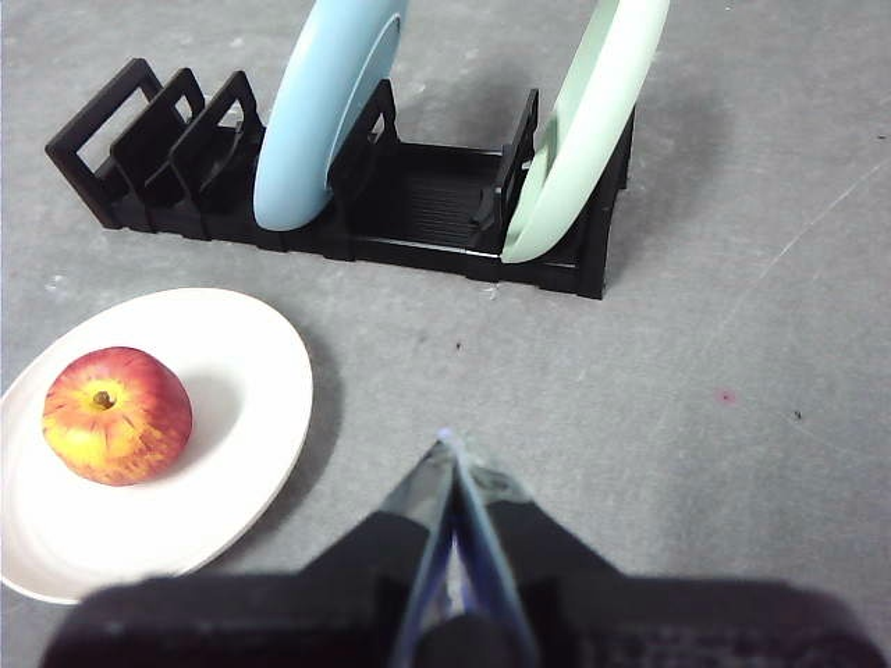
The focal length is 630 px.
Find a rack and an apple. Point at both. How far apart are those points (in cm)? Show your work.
Rack: at (416, 208), depth ≈ 47.6 cm
Apple: at (116, 415), depth ≈ 32.1 cm
Offset in the image plane ≈ 19.8 cm
Depth offset = 47.6 - 32.1 = 15.5 cm
Total distance = sqrt(offset in the image plane^2 + depth offset^2) = sqrt(19.8^2 + 15.5^2) = 25.1 cm
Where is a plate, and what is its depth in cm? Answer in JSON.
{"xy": [235, 404], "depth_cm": 39.2}
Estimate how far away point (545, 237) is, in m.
0.339
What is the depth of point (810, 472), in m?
0.327
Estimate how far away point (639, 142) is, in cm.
49.5
